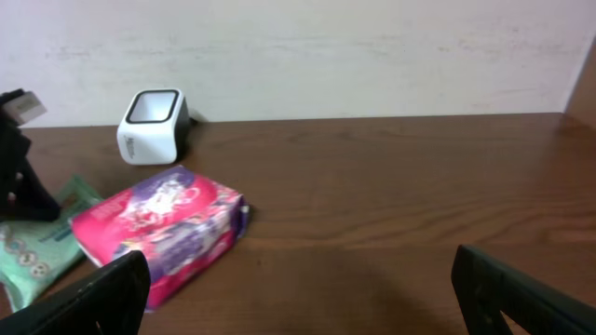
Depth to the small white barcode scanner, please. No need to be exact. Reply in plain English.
The camera depth at the small white barcode scanner is 17 in.

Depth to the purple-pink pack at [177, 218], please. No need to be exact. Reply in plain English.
The camera depth at the purple-pink pack is 11 in.

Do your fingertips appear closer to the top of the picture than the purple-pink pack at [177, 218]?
No.

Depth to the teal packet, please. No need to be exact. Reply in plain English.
The camera depth at the teal packet is 11 in.

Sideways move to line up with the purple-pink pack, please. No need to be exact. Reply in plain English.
The lateral shift required before the jaws line up with the purple-pink pack is 4 in to the left.

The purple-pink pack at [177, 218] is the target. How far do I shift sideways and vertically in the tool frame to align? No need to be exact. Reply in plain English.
The alignment correction needed for the purple-pink pack at [177, 218] in the tool frame is 4 in to the left and 4 in down.

